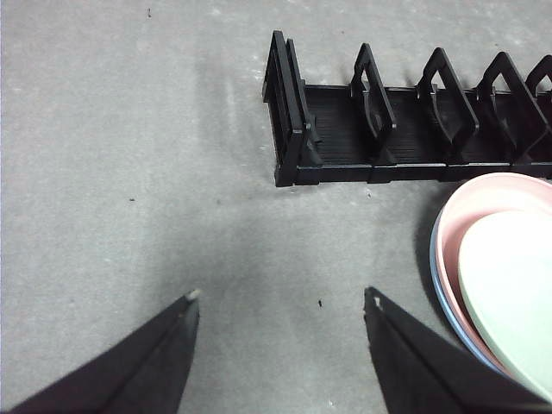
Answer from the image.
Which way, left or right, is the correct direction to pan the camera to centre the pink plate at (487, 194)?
right
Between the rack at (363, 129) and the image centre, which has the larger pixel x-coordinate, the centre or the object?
the object
